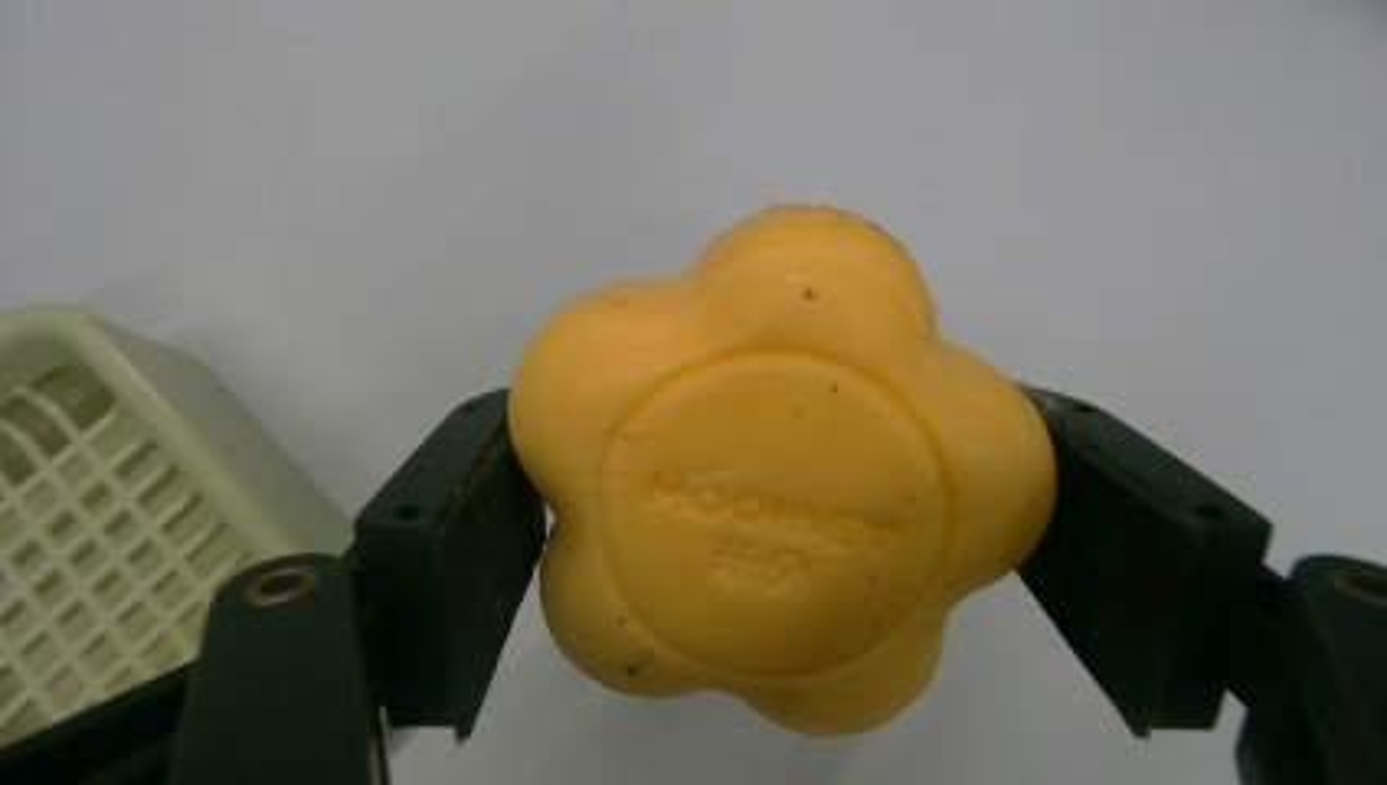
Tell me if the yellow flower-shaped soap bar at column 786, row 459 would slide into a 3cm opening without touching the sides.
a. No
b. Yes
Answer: a
